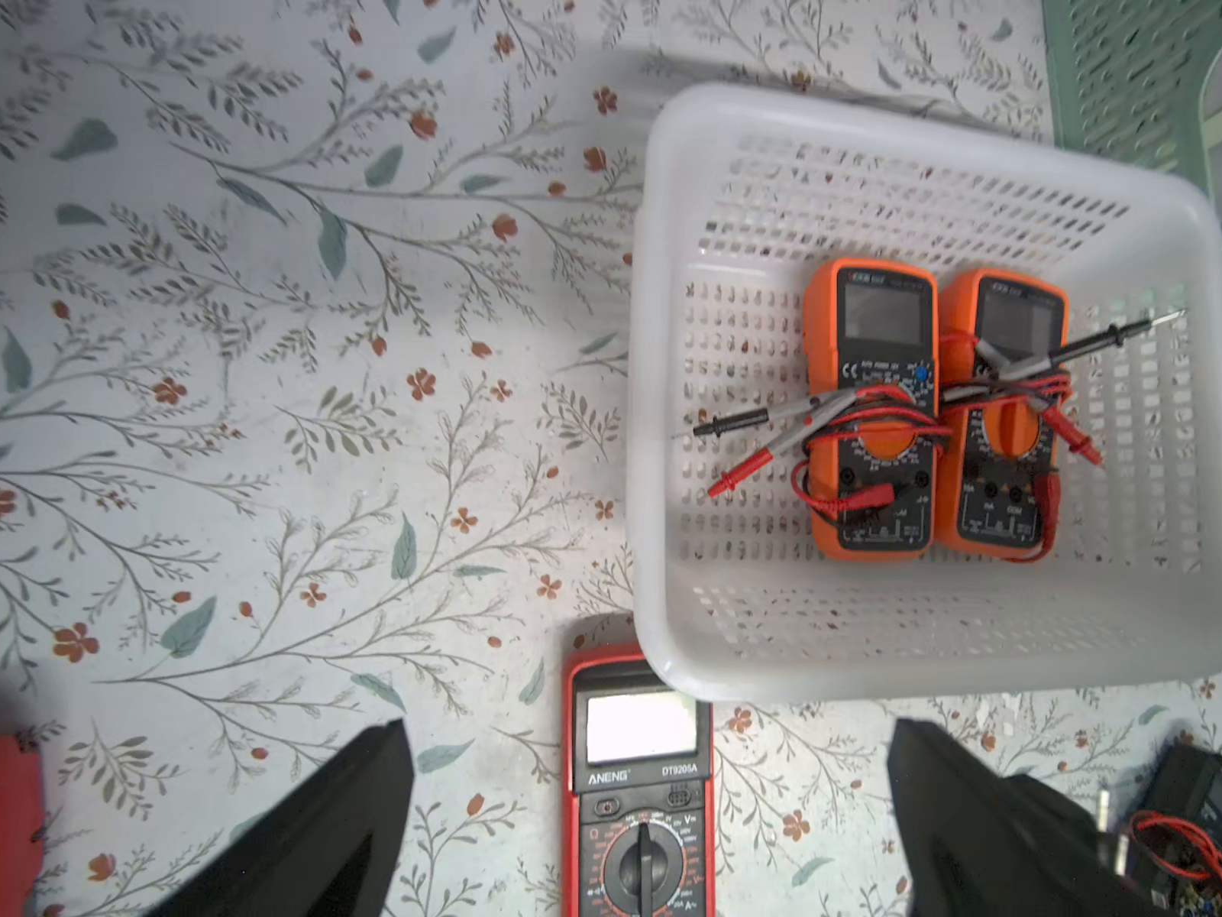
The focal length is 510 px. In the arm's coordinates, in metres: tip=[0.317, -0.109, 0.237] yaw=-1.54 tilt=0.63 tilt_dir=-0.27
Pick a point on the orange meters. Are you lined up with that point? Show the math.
Orange meters: at (884, 316)
Going straight down, the gripper lands at: (567, 595)
Gap right in the image ≈ 0.190 m
Gap up in the image ≈ 0.159 m
Image right, in the arm's axes = (cos(yaw), sin(yaw)) = (cos(-1.54), sin(-1.54)) = (0.031, -1.000)
Image up, in the arm's axes = (-sin(yaw), cos(yaw)) = (1.000, 0.031)
Move = gap right * image right + gap up * image up = 0.190 * (0.031, -1.000) + 0.159 * (1.000, 0.031) = (0.165, -0.185) m
New position = tip + move = (0.317, -0.109) + (0.165, -0.185) = (0.482, -0.294) m
Length of the move = sqrt(0.165^2 + (-0.185)^2) = 0.248 m
Lined up (within 0.02 m)? 0.248 >= 0.02, so no
